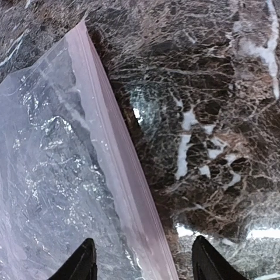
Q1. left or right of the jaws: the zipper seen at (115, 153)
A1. Left

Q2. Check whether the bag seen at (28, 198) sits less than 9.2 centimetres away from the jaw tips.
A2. No

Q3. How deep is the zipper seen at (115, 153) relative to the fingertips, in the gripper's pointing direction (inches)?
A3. About 1.9 inches

